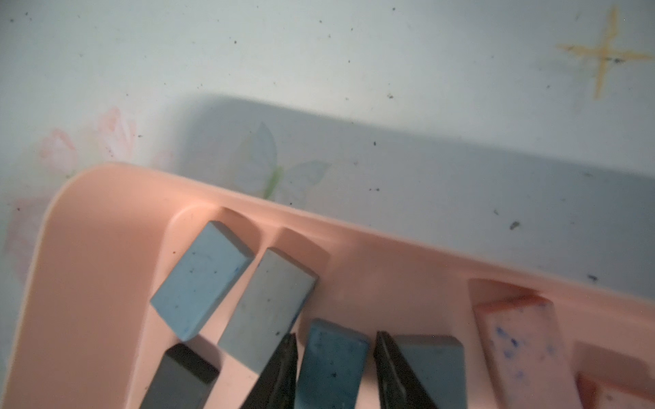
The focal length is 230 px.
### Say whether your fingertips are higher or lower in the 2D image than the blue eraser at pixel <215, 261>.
Lower.

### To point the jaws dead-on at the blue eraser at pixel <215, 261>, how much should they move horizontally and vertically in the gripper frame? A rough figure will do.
5 cm left / 2 cm up.

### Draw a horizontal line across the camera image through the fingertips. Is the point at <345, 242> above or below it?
Above.

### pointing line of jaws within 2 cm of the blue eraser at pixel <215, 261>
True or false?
False.

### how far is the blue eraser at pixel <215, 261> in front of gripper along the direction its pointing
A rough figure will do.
2 cm.

